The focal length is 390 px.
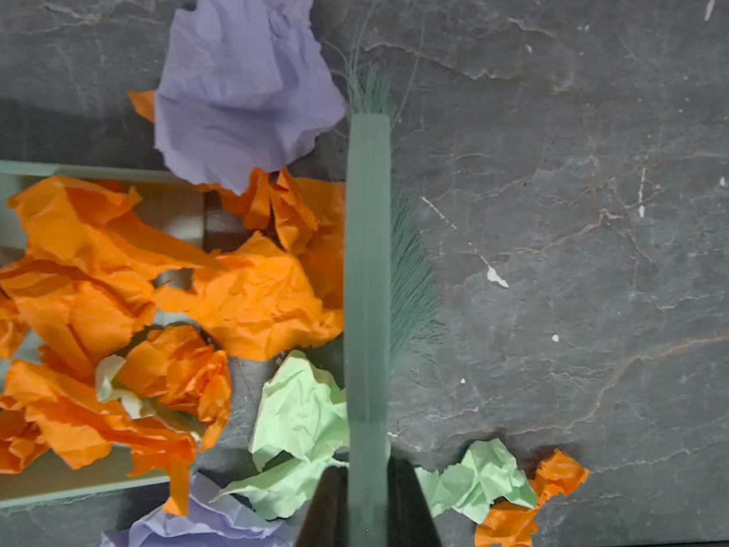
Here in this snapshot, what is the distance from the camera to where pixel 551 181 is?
0.633 ft

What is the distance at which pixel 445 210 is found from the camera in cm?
18.9

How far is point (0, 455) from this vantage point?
170 mm

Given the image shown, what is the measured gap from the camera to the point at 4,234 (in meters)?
0.159

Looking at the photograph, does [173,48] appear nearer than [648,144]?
Yes

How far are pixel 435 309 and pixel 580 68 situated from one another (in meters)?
0.125

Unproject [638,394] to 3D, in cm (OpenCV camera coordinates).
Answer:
(17.4, 7.1, 25.1)

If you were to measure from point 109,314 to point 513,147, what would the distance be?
188 millimetres

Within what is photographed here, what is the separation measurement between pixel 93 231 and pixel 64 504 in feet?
0.507

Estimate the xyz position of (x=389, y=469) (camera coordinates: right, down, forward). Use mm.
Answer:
(5, 40, 87)

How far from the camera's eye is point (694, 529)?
30.8 cm

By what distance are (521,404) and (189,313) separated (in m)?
0.192

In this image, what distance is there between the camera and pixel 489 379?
0.227 m

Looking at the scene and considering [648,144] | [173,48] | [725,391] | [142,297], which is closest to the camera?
[173,48]

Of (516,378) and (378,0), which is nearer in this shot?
(378,0)

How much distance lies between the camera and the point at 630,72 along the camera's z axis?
0.181 m

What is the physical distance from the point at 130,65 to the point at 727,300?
33.5 centimetres

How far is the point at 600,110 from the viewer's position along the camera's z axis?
18.5 centimetres

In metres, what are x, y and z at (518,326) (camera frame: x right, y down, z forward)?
(0.086, 0.027, 0.218)

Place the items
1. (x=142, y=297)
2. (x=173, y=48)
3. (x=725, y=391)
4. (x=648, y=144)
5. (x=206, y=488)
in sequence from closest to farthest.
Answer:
(x=173, y=48), (x=142, y=297), (x=648, y=144), (x=206, y=488), (x=725, y=391)

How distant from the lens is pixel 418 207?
18.6 cm

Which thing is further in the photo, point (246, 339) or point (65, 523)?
point (65, 523)

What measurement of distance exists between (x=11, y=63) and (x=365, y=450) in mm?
179
